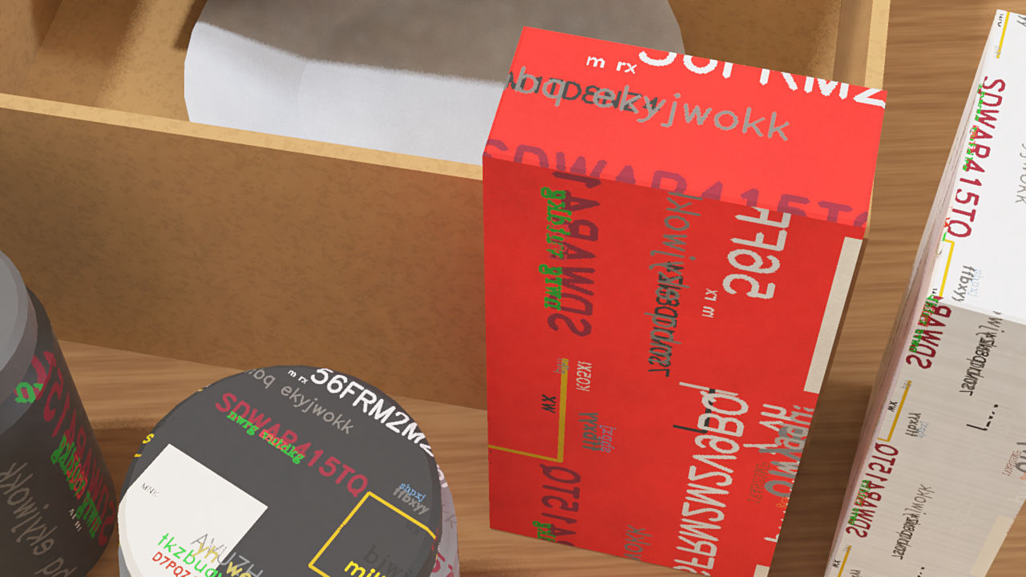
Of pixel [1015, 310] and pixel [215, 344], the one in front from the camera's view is pixel [1015, 310].
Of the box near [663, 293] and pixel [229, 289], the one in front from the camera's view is the box near [663, 293].
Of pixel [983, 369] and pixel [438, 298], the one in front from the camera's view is pixel [983, 369].
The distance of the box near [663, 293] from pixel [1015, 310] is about 0.083 metres.
